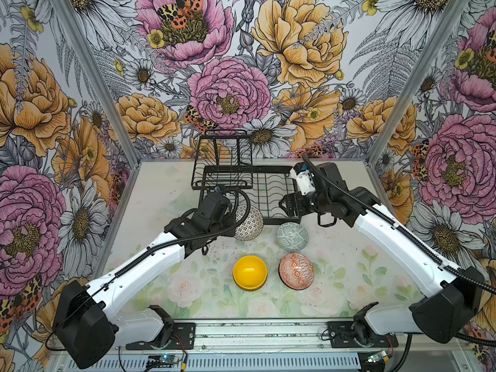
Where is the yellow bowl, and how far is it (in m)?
(250, 272), 0.842 m
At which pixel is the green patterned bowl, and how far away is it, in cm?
(292, 237), 95.8 cm
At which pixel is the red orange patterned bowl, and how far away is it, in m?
(296, 271), 0.864 m
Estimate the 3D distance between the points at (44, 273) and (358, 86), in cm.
123.9
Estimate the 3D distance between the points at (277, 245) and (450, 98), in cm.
75.8
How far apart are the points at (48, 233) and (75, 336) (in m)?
0.434
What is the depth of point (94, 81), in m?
0.919
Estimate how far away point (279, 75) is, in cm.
95.5
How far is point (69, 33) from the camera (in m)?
0.794
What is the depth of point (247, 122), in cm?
110.9
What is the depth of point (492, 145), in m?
0.675
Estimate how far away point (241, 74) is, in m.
0.944
